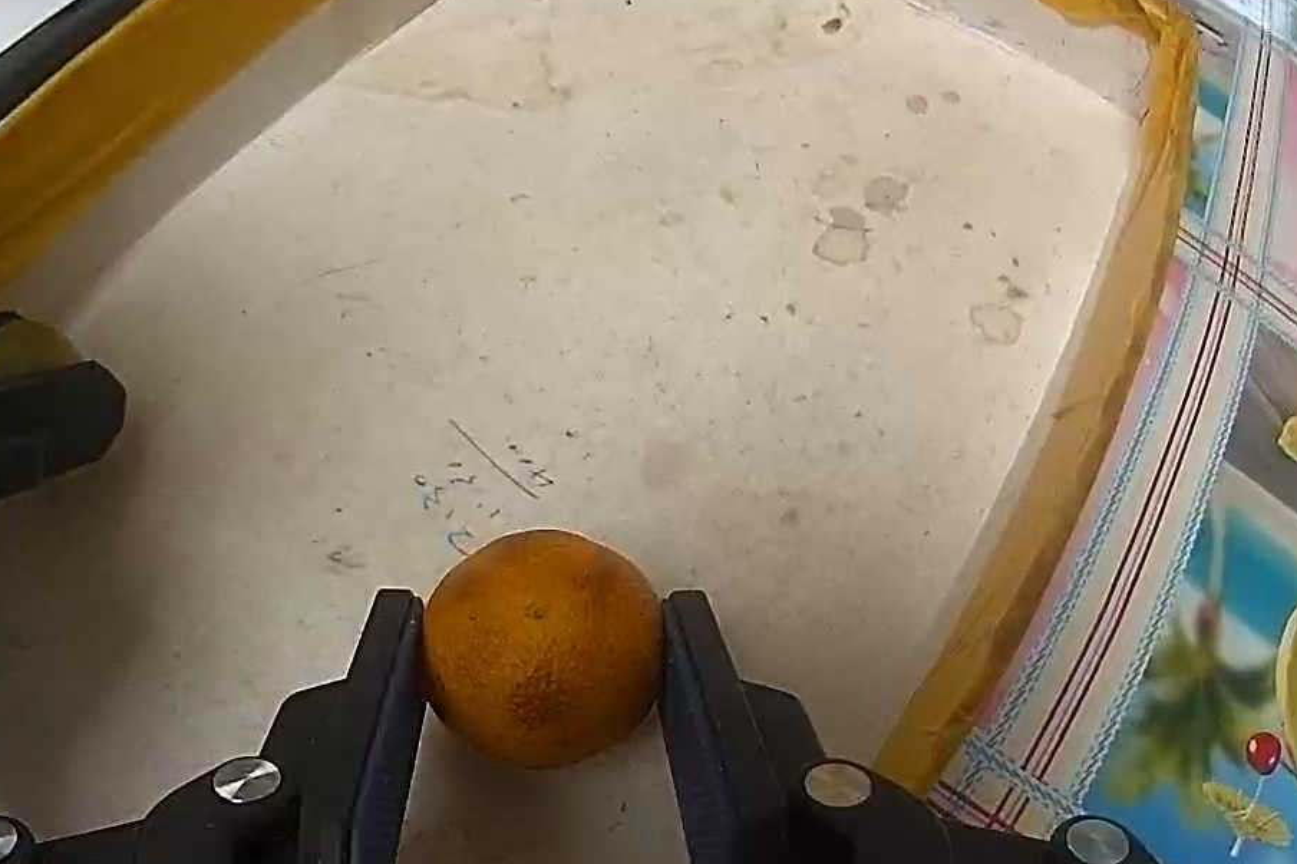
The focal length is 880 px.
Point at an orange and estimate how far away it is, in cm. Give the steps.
Position in the image: (545, 646)
Endpoints: (423, 650), (662, 650)
Apparent size = 662 − 423 = 239 px
Actual size ≈ 3.0 cm
Distance = focal length × actual size / apparent size = 880 × 3.0 / 239 = 11.0 cm
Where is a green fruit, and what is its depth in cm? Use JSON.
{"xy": [22, 345], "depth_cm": 14.6}
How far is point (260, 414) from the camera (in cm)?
16.1
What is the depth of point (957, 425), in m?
0.149
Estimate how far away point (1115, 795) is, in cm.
11.3
